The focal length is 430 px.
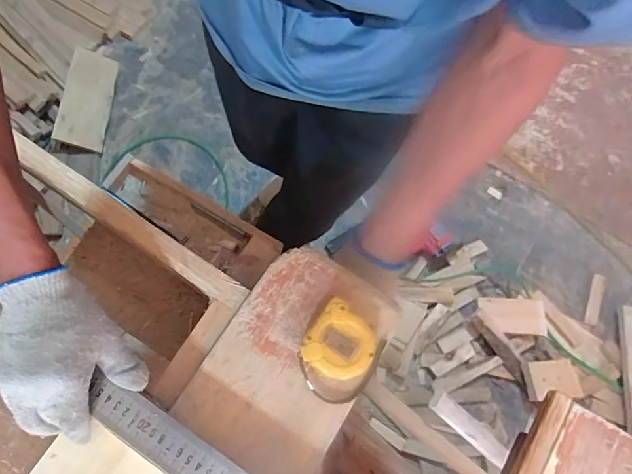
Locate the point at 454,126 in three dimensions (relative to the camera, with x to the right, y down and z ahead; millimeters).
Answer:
(127, -105, 443)

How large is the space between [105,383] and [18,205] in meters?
0.175

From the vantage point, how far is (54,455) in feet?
1.213

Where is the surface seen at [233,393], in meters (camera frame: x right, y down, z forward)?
(-0.085, 0.156, 0.417)

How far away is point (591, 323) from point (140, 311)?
132.0 centimetres

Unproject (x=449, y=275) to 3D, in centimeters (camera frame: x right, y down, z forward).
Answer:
(36.7, 11.2, 132.3)

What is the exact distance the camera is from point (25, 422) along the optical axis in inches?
13.06

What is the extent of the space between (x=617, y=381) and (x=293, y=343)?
1.246 m

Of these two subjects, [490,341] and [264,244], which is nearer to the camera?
[264,244]

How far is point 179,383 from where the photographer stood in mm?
423

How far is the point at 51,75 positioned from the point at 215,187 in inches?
22.92

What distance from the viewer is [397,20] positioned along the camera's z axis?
0.353m

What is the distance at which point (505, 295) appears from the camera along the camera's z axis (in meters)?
1.363

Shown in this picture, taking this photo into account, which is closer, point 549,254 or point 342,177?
point 342,177

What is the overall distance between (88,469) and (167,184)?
0.386 metres

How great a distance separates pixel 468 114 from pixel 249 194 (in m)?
0.947

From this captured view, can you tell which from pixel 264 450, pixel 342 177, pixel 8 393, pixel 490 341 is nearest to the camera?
pixel 8 393

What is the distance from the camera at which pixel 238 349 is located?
429 millimetres

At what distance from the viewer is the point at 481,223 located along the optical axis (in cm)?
140.4

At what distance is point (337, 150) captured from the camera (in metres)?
0.708

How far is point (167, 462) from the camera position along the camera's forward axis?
0.350m

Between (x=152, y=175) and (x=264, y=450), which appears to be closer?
(x=264, y=450)

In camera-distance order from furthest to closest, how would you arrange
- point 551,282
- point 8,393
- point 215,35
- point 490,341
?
point 551,282 > point 490,341 > point 215,35 > point 8,393
